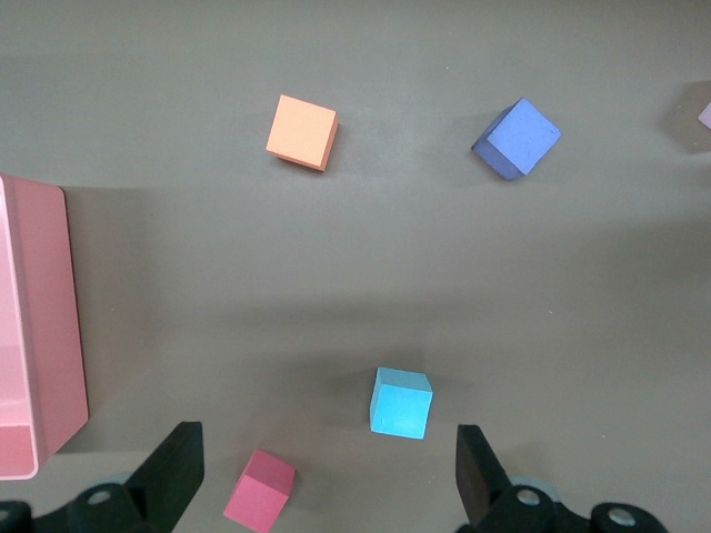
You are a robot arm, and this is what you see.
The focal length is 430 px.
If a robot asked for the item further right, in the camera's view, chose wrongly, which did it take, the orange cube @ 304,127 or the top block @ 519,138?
The orange cube

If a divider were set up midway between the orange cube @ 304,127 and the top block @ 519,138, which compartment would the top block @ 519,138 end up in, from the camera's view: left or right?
Right

